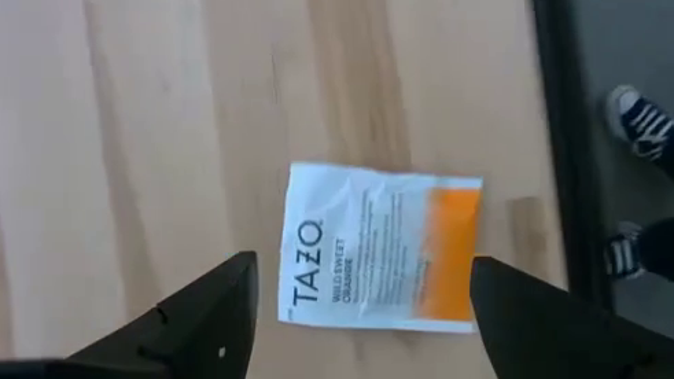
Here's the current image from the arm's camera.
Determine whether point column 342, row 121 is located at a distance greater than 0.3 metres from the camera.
No.

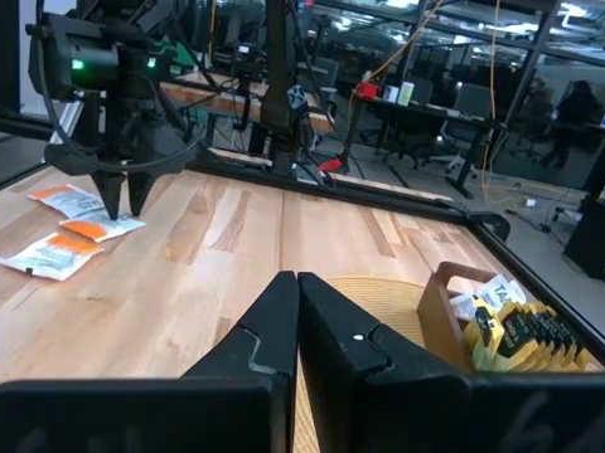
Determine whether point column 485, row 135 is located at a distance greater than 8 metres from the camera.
No.

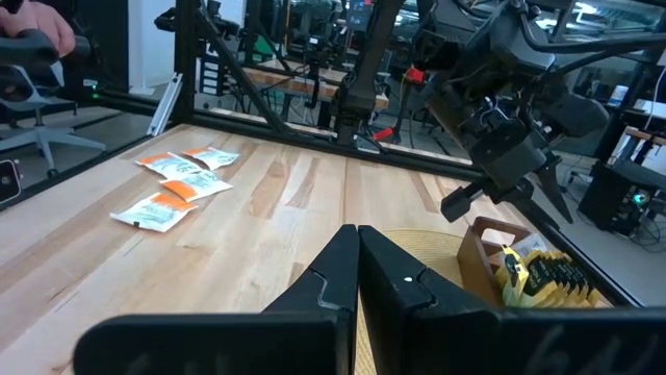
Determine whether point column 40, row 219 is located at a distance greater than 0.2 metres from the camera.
Yes.

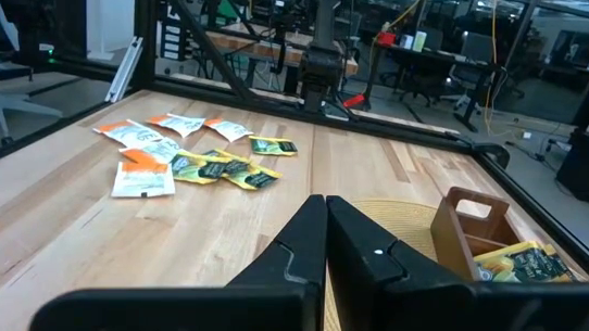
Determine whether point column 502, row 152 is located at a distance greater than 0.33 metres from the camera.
Yes.

